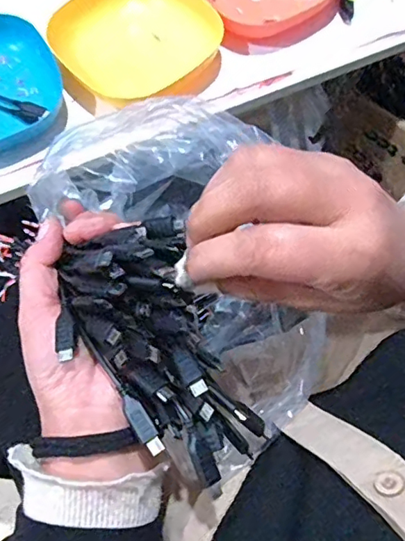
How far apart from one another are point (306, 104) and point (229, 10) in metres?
0.39

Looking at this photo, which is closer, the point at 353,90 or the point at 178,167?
the point at 178,167

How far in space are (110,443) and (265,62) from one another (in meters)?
0.39

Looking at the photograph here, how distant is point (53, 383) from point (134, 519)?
0.255ft

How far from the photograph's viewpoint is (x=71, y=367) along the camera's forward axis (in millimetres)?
262

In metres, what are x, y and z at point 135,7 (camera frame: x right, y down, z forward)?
(-0.062, -0.240, 0.496)

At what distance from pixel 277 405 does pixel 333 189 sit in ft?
0.43

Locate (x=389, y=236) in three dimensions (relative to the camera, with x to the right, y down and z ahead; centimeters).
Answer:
(7.6, -1.3, 21.4)

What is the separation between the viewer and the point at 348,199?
0.688 feet

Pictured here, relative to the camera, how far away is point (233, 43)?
1.642 feet

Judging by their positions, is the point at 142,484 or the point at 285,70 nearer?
the point at 142,484

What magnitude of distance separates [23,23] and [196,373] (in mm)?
391

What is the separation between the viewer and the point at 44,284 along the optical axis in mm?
278

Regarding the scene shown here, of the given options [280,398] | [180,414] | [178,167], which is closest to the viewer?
[180,414]

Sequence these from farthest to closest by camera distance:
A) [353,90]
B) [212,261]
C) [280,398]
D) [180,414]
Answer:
1. [353,90]
2. [280,398]
3. [180,414]
4. [212,261]

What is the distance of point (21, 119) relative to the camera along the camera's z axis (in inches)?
18.14

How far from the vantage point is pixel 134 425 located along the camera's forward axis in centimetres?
23.9

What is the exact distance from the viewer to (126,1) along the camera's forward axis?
0.49 meters

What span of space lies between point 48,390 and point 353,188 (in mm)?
173

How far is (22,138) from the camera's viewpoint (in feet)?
1.50

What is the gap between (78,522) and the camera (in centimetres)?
24.2

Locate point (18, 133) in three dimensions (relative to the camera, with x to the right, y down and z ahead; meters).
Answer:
(-0.157, -0.116, 0.455)
